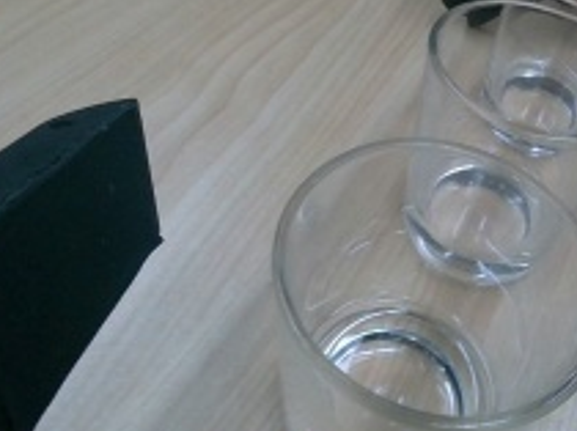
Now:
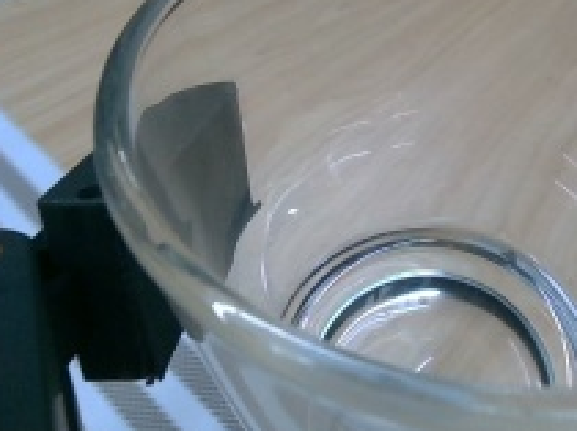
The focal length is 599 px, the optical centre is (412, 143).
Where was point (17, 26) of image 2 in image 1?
out of view
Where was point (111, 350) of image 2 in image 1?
on the gripper
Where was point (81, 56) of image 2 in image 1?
out of view
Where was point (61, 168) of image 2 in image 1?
out of view
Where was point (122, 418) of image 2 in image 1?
out of view
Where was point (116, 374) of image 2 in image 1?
on the gripper
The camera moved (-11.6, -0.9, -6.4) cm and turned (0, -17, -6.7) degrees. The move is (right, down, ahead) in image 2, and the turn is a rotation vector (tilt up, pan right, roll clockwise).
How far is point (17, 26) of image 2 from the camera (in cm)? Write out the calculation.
Match in image 1: out of view, so can't triangulate
Depth by eye ≈ 39.1 cm
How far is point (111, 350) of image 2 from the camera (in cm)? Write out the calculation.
Match in image 1: it moves with the camera, so can't triangulate
Depth by eye ≈ 7.8 cm
